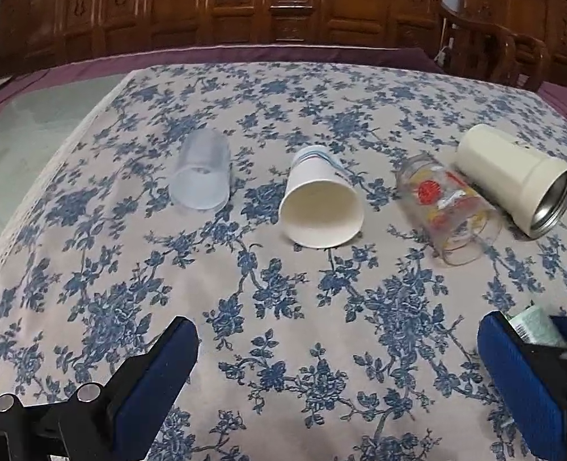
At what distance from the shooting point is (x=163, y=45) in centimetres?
121.7

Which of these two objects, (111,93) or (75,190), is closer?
(75,190)

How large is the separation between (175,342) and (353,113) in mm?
479

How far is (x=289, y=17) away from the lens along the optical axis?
115.9 cm

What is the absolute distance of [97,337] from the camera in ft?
0.790

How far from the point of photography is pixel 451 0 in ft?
3.662

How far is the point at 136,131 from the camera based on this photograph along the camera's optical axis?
467 millimetres

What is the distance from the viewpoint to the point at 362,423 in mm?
197

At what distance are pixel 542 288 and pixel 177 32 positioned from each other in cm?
143.2

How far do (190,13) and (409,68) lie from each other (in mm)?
872

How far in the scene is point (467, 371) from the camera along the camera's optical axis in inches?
8.53

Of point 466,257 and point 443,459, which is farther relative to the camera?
point 466,257

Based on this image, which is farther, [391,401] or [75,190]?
[75,190]

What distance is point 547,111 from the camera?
1.953 feet

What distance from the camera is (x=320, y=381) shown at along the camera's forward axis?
0.724 ft

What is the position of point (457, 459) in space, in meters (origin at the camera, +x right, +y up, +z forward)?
(0.106, -0.152, 0.171)

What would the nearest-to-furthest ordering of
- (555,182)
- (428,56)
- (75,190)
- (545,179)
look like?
(545,179)
(555,182)
(75,190)
(428,56)

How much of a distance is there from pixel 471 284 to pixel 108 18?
1.585 m

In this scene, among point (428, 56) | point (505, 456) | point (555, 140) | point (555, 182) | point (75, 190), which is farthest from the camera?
point (428, 56)

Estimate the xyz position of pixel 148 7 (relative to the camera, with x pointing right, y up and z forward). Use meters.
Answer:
(-0.589, 0.886, 1.132)

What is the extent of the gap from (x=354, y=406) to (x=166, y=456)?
0.423ft

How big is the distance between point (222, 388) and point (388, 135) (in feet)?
1.269

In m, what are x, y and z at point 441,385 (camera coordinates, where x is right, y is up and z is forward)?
(0.108, -0.112, 0.211)
